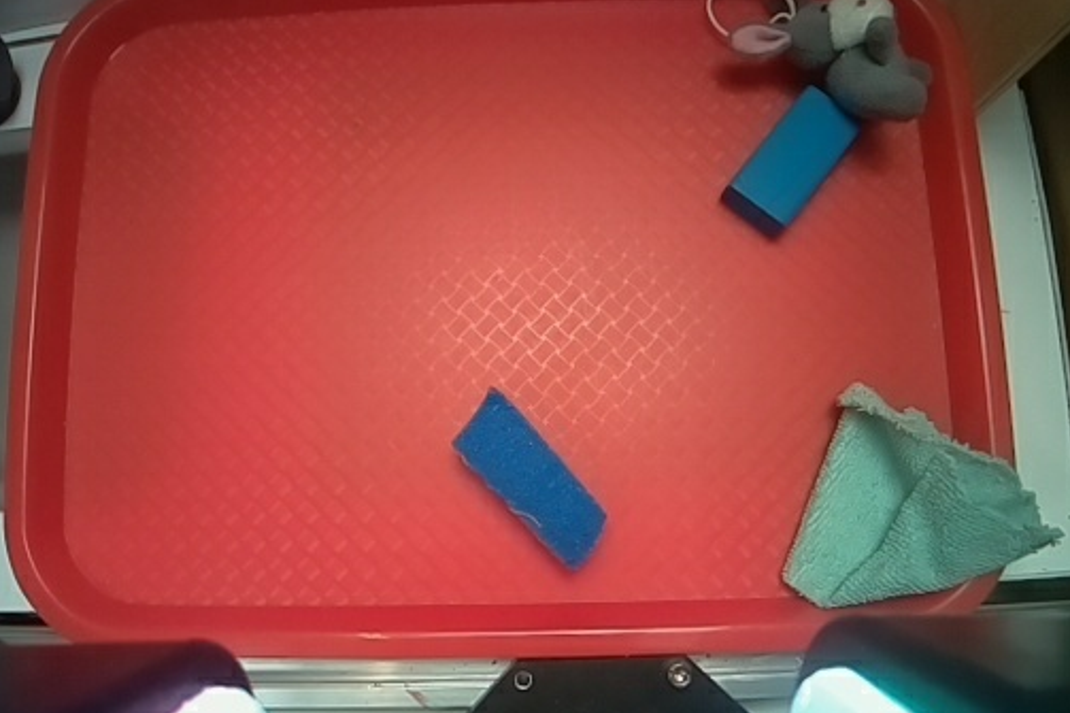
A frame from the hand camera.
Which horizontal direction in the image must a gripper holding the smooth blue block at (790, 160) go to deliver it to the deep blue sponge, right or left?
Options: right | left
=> left
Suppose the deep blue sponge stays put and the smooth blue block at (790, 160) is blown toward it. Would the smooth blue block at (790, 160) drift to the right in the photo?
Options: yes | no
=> no
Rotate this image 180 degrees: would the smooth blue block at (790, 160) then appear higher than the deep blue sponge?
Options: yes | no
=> no
